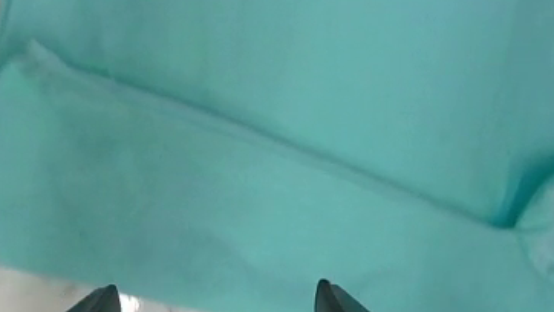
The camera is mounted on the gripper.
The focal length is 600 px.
the teal cloth at 391,77 distance from fingertips: 29 centimetres
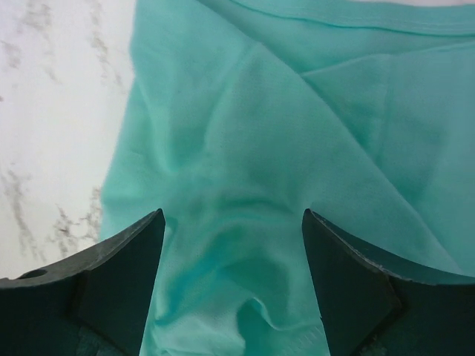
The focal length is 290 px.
the teal cloth at 272,109 distance from fingertips: 6 centimetres
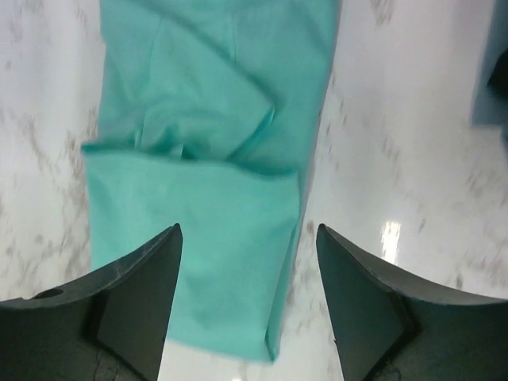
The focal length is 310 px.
the teal cloth at 214,86 distance from fingertips: 19 centimetres
